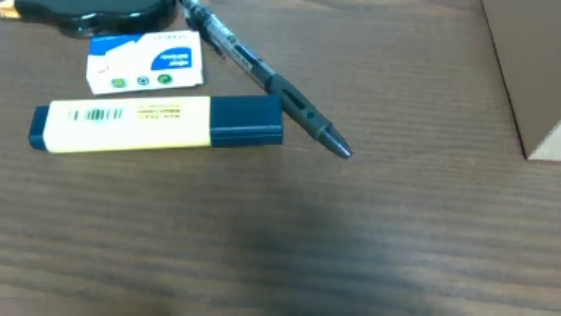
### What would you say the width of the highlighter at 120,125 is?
2.4cm

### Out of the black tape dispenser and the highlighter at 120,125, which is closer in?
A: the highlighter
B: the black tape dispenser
A

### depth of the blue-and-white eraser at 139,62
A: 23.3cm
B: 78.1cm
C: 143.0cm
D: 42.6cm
A

